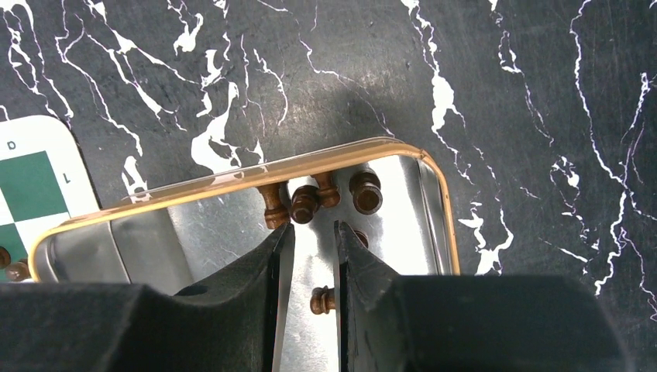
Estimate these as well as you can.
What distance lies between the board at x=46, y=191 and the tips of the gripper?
Around 167 mm to the board at x=46, y=191.
